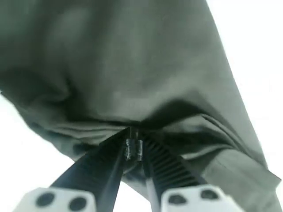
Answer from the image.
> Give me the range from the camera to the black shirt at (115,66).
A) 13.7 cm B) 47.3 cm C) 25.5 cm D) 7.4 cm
A
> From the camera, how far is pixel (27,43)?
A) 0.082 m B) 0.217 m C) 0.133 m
C
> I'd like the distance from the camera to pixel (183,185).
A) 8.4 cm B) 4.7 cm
A
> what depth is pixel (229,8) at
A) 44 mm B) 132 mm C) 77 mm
B
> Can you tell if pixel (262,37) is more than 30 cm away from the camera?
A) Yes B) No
B
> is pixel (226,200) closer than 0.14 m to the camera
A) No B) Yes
B
